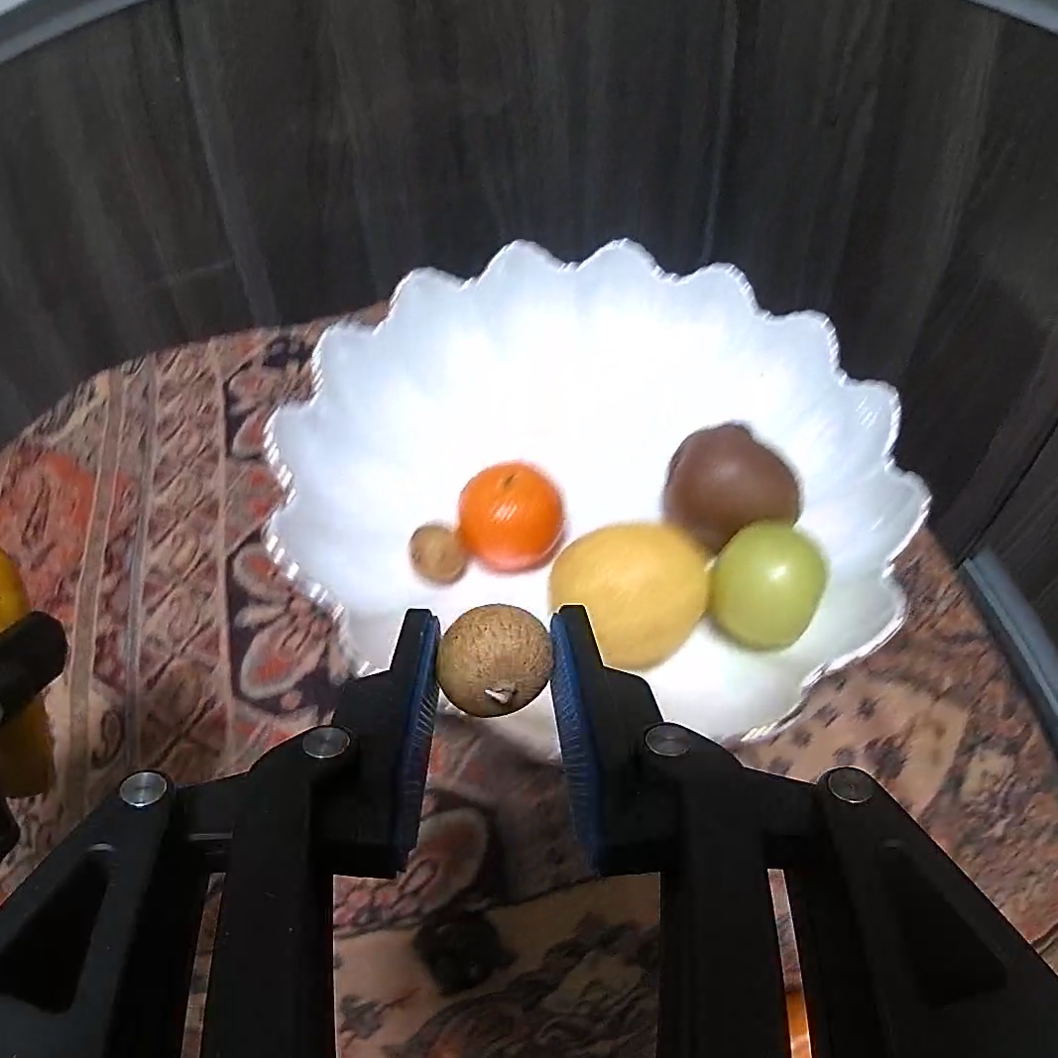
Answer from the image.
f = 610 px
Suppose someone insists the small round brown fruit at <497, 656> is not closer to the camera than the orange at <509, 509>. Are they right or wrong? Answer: wrong
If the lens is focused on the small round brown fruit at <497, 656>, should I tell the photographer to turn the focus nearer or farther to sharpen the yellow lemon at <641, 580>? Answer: farther
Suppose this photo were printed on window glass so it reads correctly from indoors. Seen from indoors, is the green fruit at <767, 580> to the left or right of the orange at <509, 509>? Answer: right
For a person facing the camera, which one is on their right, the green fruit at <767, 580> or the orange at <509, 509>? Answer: the orange
